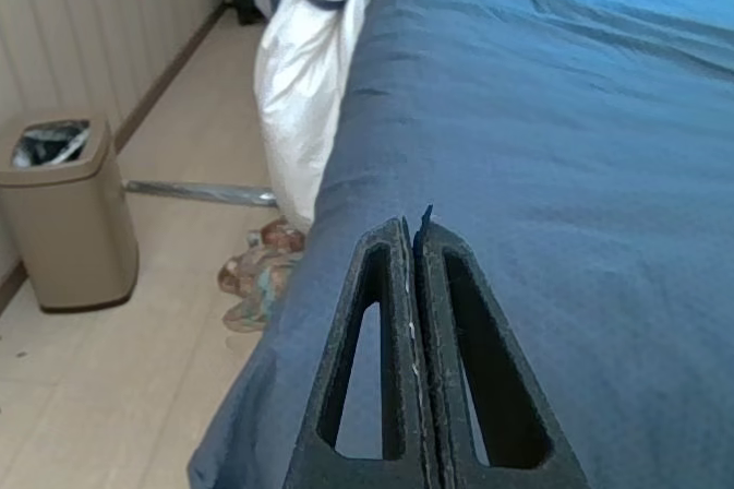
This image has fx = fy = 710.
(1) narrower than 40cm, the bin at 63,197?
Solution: yes
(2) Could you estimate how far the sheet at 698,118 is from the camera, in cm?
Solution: 54.2cm
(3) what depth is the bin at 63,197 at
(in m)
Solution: 1.055m
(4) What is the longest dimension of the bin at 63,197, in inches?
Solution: 12.7in
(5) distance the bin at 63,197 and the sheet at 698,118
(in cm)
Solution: 86.6cm
